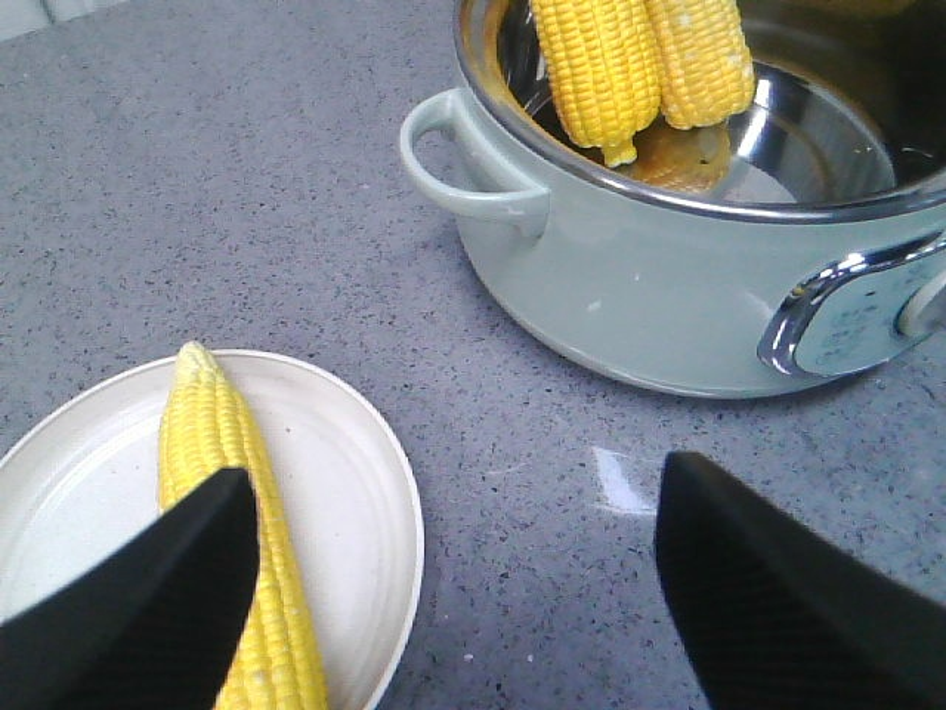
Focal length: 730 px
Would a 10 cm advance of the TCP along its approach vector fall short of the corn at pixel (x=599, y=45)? Yes.
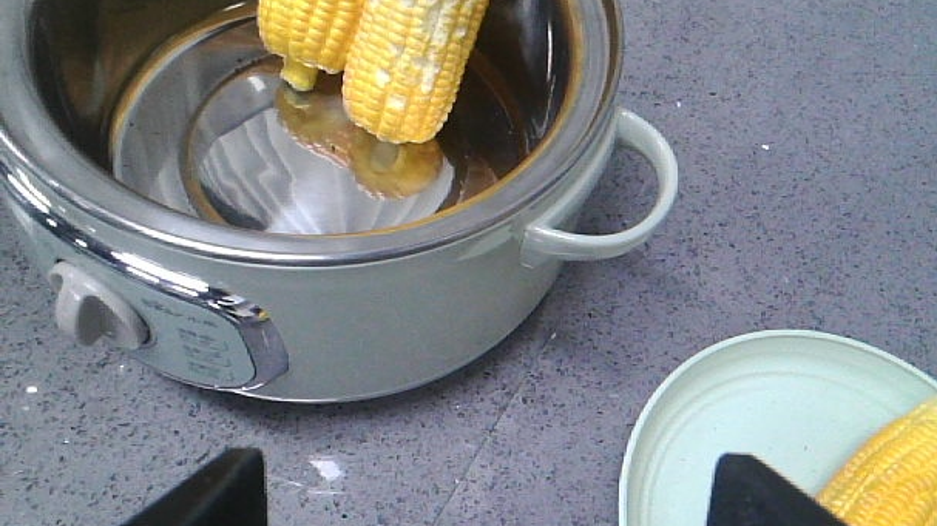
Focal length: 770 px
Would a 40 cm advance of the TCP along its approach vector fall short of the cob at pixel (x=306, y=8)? No.
